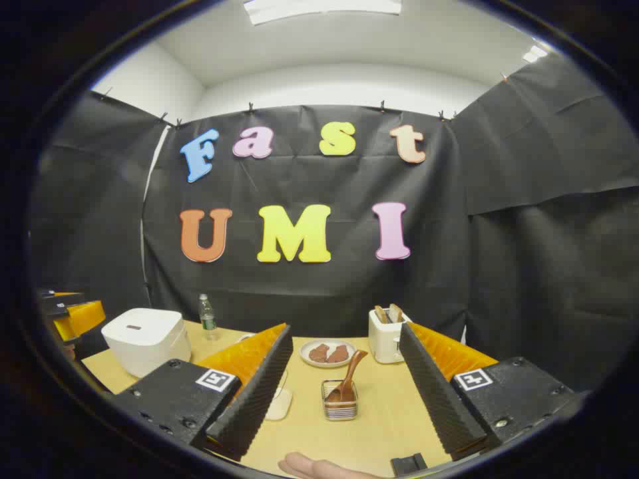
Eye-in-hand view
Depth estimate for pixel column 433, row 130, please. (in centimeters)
103.4
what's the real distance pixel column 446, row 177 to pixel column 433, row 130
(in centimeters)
39.7
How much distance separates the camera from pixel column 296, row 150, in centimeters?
106.4
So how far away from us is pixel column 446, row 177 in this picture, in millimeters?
981
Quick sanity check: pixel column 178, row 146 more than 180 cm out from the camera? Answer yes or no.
No.
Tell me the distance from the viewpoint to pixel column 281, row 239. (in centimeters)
102.1
